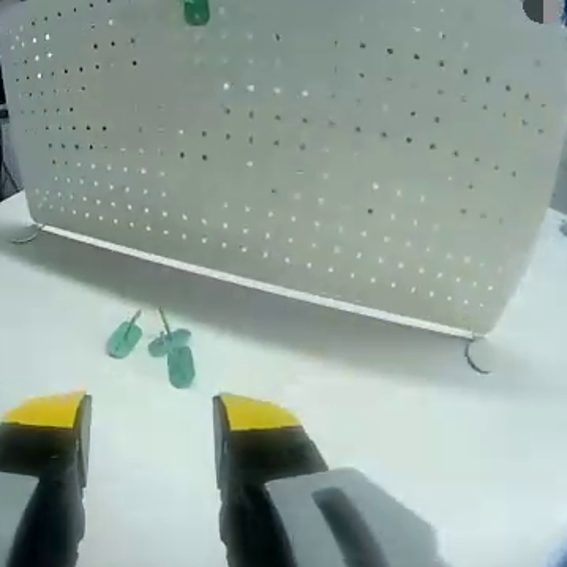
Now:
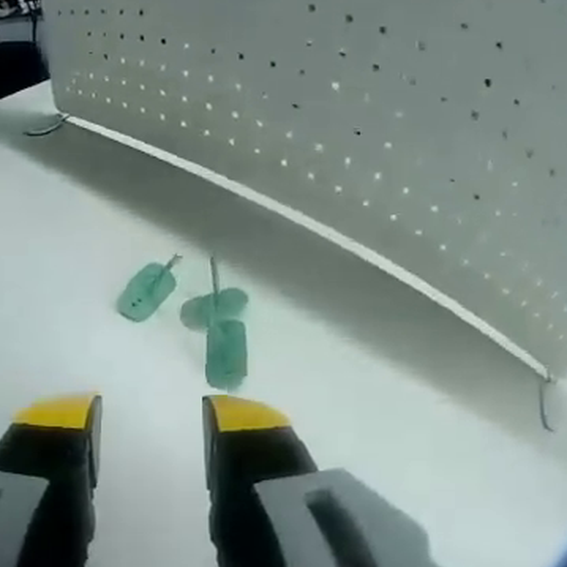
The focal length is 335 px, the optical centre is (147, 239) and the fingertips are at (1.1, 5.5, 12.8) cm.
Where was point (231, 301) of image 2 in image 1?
[179, 336]
